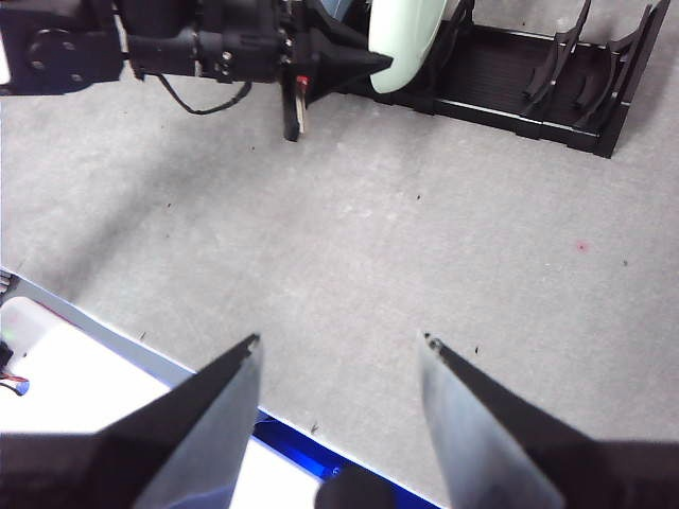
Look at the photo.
Could you estimate how far pixel 452,207 is from the camera?

Depth: 480 millimetres.

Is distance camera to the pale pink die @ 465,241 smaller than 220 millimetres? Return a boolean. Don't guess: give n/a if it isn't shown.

n/a

distance camera pixel 413,336

Looks like 443 millimetres.

